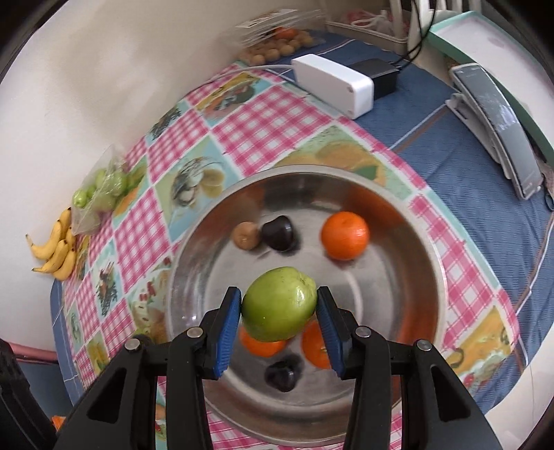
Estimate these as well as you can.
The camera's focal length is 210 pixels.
the guava camera depth ... 10.0 cm.
the guava breadth ... 3.9 cm.
estimated depth of the bowl ... 11.7 cm.
straight-line distance the bowl near (429,249) to the guava near (279,304) ... 10.7 cm.
